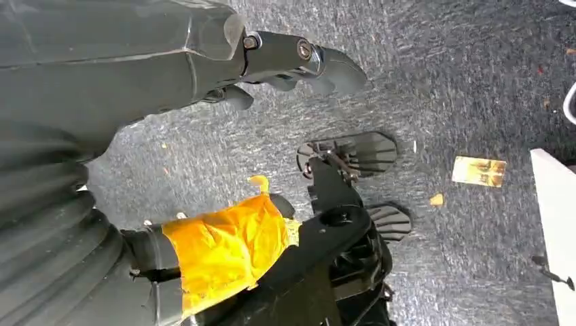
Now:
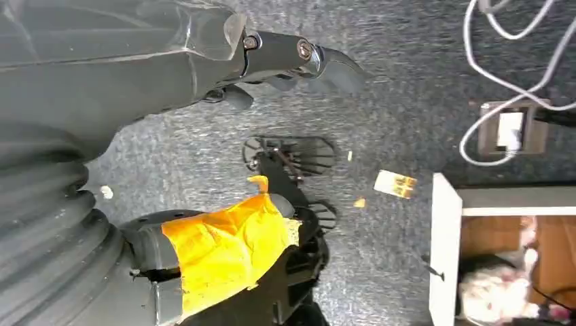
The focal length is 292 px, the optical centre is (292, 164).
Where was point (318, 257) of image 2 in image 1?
[375, 263]
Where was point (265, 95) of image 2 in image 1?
[310, 97]
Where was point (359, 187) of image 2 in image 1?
[433, 180]
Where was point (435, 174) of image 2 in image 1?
[532, 152]
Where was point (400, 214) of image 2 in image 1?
[492, 207]
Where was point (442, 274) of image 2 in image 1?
[569, 281]
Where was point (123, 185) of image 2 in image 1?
[195, 210]
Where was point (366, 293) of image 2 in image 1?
[465, 309]
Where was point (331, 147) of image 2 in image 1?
[391, 140]
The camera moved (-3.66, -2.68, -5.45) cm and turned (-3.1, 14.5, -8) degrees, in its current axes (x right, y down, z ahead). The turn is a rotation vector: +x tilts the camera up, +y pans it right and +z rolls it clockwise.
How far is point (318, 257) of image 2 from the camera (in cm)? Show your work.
Same point in image 1: (375, 263)
Lens distortion: small
With the camera's turn undone = (375, 263) rotated by (3.1, -14.5, 8) degrees = (286, 248)
Shift in x = 286 - 318 = -32 px
Pixels from centre = 286 - 292 = -6 px
Depth = (focal length · move right - pixels from centre · move ahead) / shift = (292 · (-3.66) - (-6) · (-5.45)) / (-32) = (-1068.72 - 32.7) / (-32) = -1101.42 / (-32) = 34.4 cm
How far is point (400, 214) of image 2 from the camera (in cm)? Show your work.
Same point in image 1: (492, 207)
Lens distortion: small
With the camera's turn undone = (492, 207) rotated by (3.1, -14.5, 8) degrees = (391, 206)
Shift in x = 391 - 400 = -9 px, too small to triangulate
Depth by eye ≈ 72.4 cm
